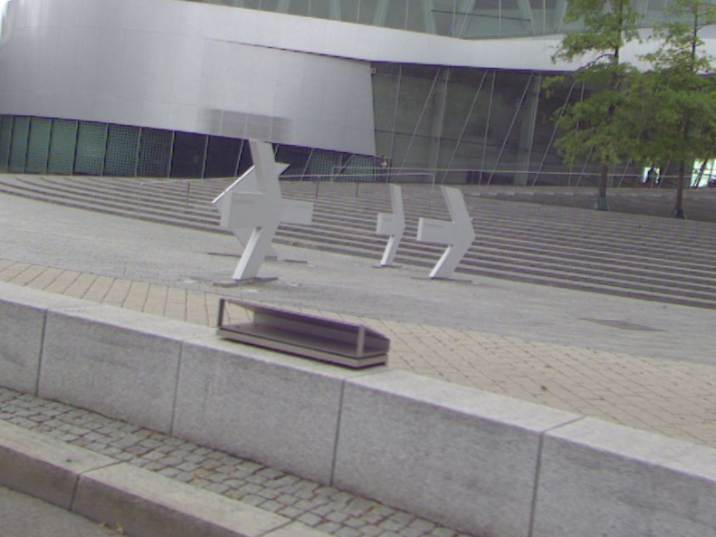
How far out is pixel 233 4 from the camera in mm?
54368

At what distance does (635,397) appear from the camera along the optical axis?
7225mm

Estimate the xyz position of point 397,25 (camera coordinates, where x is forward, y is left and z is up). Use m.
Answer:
(55.32, -2.53, 14.72)

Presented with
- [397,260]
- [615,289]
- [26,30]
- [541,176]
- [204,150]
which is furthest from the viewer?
[541,176]

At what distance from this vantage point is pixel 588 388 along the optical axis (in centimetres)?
738

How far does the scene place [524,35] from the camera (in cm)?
5687

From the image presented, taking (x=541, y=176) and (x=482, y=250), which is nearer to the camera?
(x=482, y=250)

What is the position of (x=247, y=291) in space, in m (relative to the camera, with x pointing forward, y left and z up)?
(10.95, 1.34, -0.25)

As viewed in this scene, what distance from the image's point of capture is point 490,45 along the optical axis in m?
55.9

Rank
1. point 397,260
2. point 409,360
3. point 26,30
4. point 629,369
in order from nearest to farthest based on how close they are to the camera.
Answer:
point 409,360 → point 629,369 → point 397,260 → point 26,30

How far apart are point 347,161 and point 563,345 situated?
157 feet

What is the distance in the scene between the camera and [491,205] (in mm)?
36650

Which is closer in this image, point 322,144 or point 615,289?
point 615,289

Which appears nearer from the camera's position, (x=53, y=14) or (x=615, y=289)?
(x=615, y=289)

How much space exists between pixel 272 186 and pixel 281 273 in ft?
8.09

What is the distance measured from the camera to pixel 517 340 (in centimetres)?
926

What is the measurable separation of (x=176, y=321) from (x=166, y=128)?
158 feet

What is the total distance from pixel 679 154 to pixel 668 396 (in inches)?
1291

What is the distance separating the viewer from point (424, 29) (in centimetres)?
5558

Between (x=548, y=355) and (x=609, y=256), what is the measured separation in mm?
16546

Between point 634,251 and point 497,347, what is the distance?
1753 centimetres

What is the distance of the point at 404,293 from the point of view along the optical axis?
13011 millimetres

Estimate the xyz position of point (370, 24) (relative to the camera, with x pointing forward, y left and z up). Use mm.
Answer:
(55103, -797, 14690)
